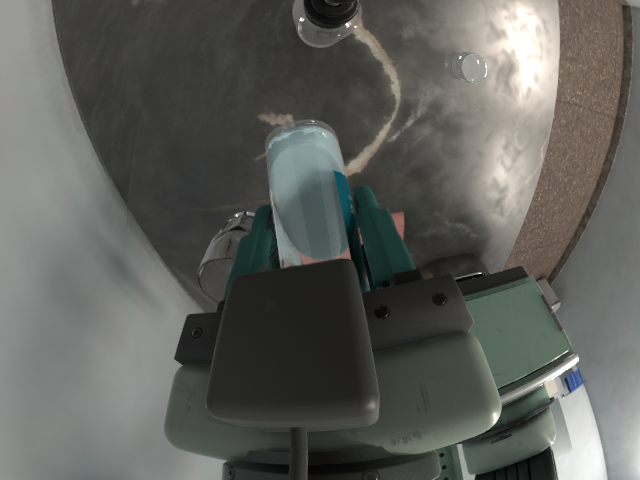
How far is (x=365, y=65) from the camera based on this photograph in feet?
0.60

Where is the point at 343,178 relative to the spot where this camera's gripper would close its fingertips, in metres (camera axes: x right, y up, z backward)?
(0.015, 0.016, 0.029)

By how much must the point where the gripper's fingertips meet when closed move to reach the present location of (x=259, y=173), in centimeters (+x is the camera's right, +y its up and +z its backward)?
(-6.2, 5.4, -9.5)

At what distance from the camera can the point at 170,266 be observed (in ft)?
1.11

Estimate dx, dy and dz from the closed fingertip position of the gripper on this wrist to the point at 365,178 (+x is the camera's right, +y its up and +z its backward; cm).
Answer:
(5.3, 5.1, -10.6)

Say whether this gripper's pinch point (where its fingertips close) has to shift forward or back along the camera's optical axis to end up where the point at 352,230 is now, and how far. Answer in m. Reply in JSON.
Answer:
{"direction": "back", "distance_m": 0.035}

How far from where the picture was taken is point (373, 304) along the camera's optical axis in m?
0.07

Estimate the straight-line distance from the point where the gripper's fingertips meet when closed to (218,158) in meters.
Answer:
0.15

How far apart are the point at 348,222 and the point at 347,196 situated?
0.050 ft

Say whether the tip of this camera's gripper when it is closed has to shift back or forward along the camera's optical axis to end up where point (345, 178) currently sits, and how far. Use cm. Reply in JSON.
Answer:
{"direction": "back", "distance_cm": 2.6}

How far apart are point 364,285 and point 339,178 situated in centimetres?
5.6

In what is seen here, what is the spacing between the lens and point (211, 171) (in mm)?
245

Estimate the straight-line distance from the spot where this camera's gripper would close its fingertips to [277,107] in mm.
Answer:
124

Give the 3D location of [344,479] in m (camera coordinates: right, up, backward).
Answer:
(0.005, -0.045, -0.031)

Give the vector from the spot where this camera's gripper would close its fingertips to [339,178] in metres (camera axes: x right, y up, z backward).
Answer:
(0.013, 0.015, 0.033)

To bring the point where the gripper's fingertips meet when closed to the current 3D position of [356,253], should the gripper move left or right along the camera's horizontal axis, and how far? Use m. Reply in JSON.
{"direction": "right", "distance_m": 0.021}

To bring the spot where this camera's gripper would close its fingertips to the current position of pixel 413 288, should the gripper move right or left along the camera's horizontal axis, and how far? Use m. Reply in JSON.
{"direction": "right", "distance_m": 0.031}

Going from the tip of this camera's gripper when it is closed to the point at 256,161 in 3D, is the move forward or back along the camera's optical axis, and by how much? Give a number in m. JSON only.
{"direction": "forward", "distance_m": 0.085}

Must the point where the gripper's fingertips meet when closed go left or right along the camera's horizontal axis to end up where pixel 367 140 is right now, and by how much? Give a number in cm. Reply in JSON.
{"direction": "right", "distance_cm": 5.1}
